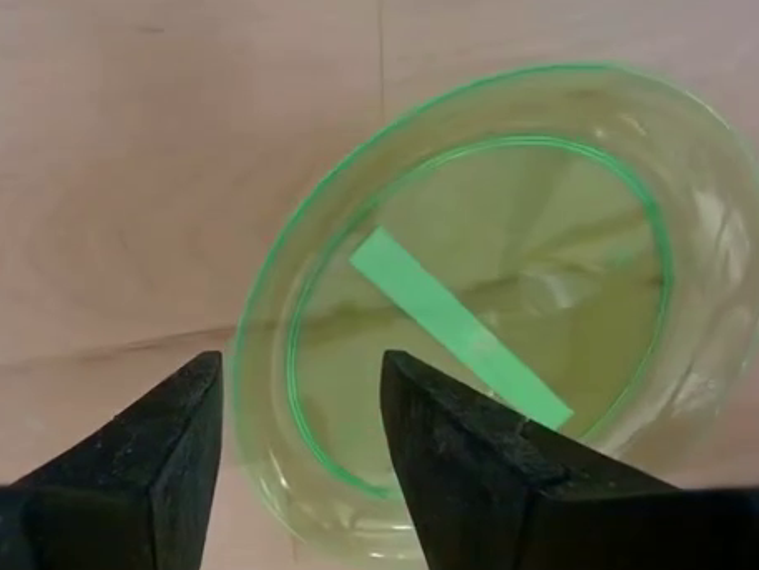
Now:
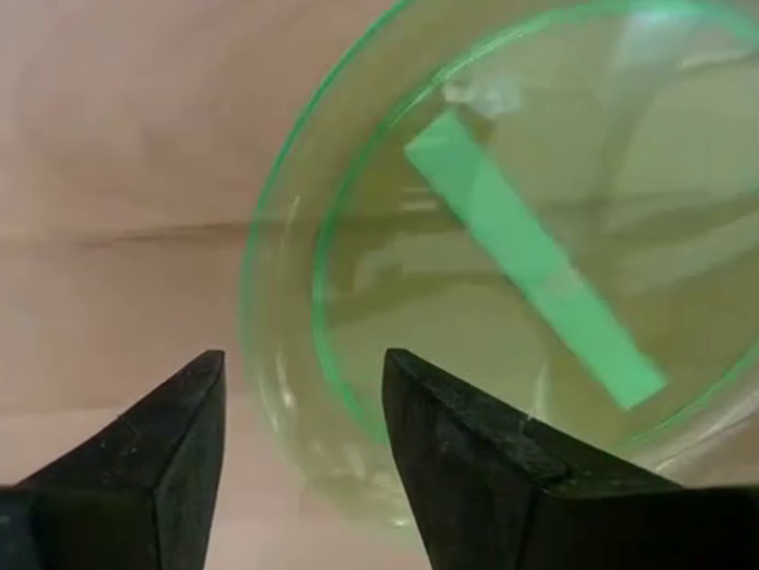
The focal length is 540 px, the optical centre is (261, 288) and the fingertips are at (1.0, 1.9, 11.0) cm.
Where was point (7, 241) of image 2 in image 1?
[18, 363]
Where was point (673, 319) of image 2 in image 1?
[570, 363]
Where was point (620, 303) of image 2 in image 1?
[529, 356]
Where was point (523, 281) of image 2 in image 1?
[453, 347]
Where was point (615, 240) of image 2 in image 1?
[518, 309]
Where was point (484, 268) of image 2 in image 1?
[423, 341]
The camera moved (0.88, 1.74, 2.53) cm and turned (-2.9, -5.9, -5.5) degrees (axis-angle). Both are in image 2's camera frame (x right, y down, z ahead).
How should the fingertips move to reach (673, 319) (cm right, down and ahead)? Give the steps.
Same point in image 1: (570, 363)
Lens distortion: small
With the camera's turn undone = (570, 363) rotated by (2.9, 5.9, 5.5) degrees = (638, 373)
Shift in y = 373 - 319 = 54 px
Pixels from centre = 373 - 288 = 85 px
Depth = (focal length * move down - pixels from centre * move ahead) / shift = (540 * 1.74 - 85 * 2.53) / 54 = (939.6 - 215.05) / 54 = 724.55 / 54 = 13.4 cm
Right of the camera ≈ 10.4 cm
Down from the camera ≈ 0.8 cm
Offset = (right, down, depth) - fingertips = (10.4, 0.8, 13.4) - (1.0, 1.9, 11.0) = (9.4, -1.1, 2.4) cm
If I closed now, would that point be between the fingertips? no
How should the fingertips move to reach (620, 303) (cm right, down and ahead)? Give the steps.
Same point in image 1: (529, 356)
Lens distortion: small
With the camera's turn undone = (529, 356) rotated by (2.9, 5.9, 5.5) degrees = (593, 361)
Shift in y = 361 - 303 = 58 px
Pixels from centre = 361 - 288 = 73 px
Depth = (focal length * move down - pixels from centre * move ahead) / shift = (540 * 1.74 - 73 * 2.53) / 58 = (939.6 - 184.69) / 58 = 754.91 / 58 = 13.0 cm
Right of the camera = (x - centre x) * depth / focal length = (620 - 261) * 13.0 / 540 = 8.6 cm
Down from the camera = (y - centre y) * depth / focal length = (303 - 288) * 13.0 / 540 = 0.4 cm
Offset = (right, down, depth) - fingertips = (8.6, 0.4, 13.0) - (1.0, 1.9, 11.0) = (7.6, -1.5, 2.0) cm
If I closed now, would that point be between the fingertips? no
